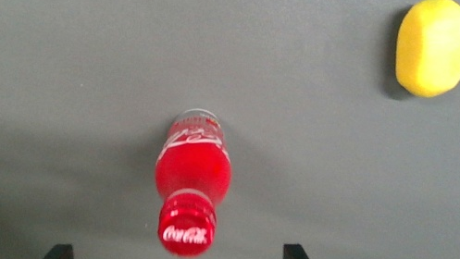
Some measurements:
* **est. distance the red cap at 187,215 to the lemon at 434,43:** 25 cm
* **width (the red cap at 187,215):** 3 cm
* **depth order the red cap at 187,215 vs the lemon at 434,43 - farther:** The lemon
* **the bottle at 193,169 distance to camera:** 21 cm
